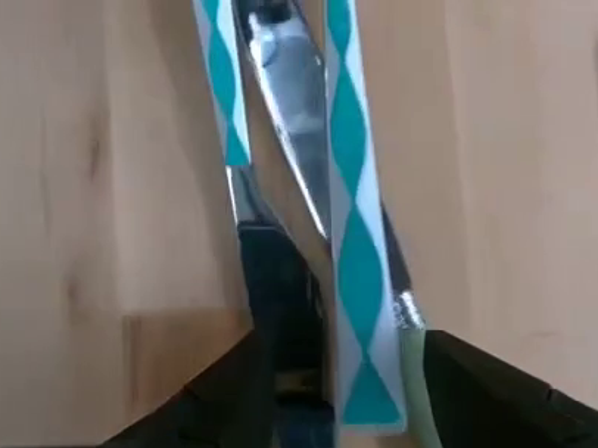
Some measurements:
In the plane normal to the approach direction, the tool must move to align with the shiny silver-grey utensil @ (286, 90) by 1.8 cm left and 5.5 cm up.
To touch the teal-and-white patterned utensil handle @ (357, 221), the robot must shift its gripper 0.1 cm left, 2.4 cm up and 1.8 cm forward.
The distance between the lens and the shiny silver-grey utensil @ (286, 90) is 12.1 cm.
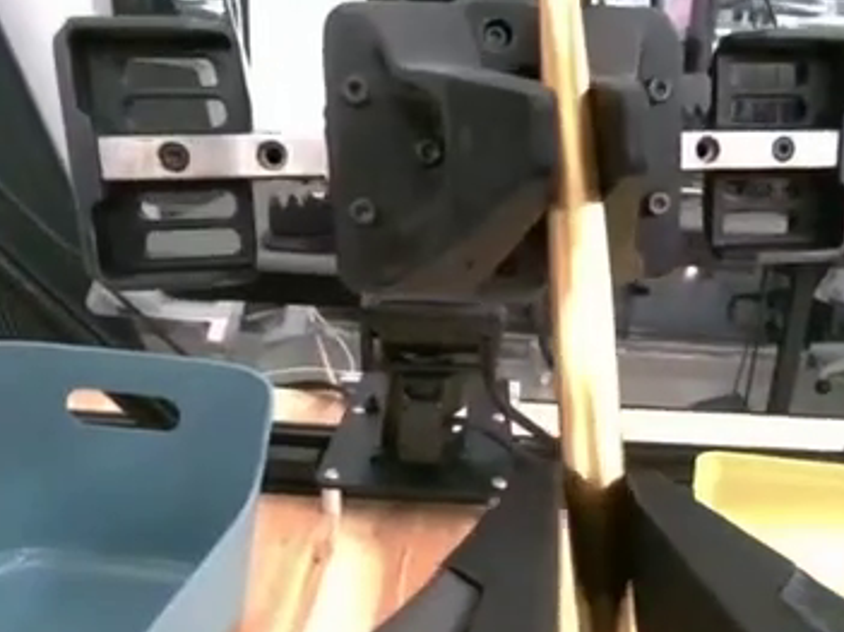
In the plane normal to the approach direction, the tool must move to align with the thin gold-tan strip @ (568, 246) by 0.6 cm left and 3.2 cm up.
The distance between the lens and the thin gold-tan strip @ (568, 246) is 11.3 cm.
